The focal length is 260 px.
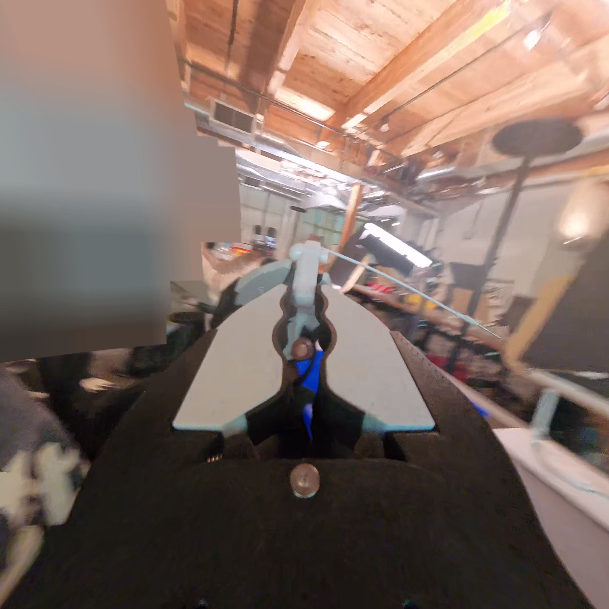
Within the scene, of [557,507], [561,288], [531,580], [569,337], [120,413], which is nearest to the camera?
[531,580]

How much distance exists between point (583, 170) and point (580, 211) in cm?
61.2

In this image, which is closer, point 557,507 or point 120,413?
point 120,413

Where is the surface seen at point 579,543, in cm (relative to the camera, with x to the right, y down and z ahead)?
(37.5, 32.6, 34.9)

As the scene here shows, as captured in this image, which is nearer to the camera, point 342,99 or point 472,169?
point 472,169

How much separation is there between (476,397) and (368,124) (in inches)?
204.14

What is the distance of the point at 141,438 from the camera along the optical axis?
0.198ft

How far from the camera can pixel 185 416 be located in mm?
65

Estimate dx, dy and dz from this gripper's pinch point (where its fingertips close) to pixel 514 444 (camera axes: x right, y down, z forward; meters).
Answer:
(0.447, 0.305, 0.398)

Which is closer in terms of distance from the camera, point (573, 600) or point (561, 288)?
point (573, 600)

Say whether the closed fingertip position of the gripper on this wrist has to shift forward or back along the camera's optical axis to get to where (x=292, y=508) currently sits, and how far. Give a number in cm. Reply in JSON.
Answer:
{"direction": "back", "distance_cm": 9.8}

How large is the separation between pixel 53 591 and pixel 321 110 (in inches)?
220.40

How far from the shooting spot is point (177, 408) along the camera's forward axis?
0.067 metres

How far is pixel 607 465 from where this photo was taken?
1.835m

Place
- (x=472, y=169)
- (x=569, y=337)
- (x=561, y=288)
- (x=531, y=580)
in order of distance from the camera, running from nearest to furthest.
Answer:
(x=531, y=580) → (x=569, y=337) → (x=561, y=288) → (x=472, y=169)

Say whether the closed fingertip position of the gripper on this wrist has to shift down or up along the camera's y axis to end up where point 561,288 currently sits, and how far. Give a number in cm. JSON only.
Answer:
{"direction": "up", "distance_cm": 2.7}

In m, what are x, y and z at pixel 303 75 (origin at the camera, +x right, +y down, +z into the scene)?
(-0.021, -3.306, 3.686)

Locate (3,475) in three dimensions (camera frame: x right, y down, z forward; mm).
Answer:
(-211, 120, 180)

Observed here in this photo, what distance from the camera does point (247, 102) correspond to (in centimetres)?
427.9

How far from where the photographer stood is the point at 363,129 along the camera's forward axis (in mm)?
4739

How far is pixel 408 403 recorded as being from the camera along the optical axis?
6.9 centimetres

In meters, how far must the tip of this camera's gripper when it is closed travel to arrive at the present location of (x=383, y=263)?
0.884

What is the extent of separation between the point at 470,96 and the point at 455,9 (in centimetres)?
138.6

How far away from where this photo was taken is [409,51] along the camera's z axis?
9.118 feet

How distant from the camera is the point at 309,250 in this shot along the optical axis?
5.70 inches

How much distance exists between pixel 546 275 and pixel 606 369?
201.33 inches

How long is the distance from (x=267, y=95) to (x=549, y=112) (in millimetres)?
3771
